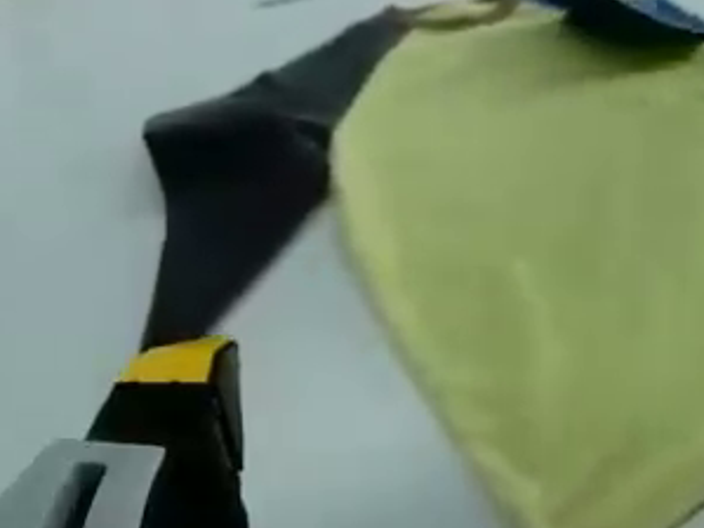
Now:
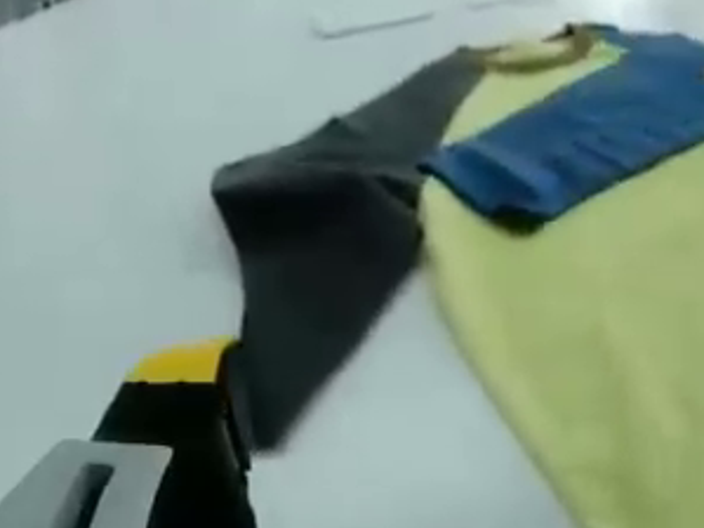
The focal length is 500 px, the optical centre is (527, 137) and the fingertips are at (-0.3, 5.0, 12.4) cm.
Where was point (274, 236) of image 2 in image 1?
[195, 175]
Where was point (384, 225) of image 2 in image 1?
[296, 164]
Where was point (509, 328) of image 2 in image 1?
[406, 259]
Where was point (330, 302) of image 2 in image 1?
[239, 234]
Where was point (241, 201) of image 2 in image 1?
[168, 143]
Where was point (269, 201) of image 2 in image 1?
[194, 143]
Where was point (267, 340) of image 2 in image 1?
[181, 268]
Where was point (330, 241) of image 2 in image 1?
[245, 179]
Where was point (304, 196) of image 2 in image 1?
[226, 139]
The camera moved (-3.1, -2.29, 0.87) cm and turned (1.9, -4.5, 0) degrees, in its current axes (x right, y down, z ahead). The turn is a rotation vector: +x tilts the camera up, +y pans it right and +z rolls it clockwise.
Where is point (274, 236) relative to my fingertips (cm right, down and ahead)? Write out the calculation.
Match in image 1: (195, 175)
Lens distortion: too large to triangulate
Depth by eye ≈ 23.4 cm
Right of the camera ≈ -13.2 cm
Down from the camera ≈ 5.2 cm
From the fingertips = (right, down, depth) - fingertips = (-13.2, 5.2, 23.4) - (-0.3, 5.0, 12.4) = (-12.9, 0.2, 11.0) cm
Between the fingers? no
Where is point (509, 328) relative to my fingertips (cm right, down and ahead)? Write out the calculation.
Match in image 1: (406, 259)
Lens distortion: too large to triangulate
Depth by eye ≈ 22.1 cm
Right of the camera ≈ -0.8 cm
Down from the camera ≈ 8.9 cm
From the fingertips = (right, down, depth) - fingertips = (-0.8, 8.9, 22.1) - (-0.3, 5.0, 12.4) = (-0.5, 3.9, 9.7) cm
Between the fingers? no
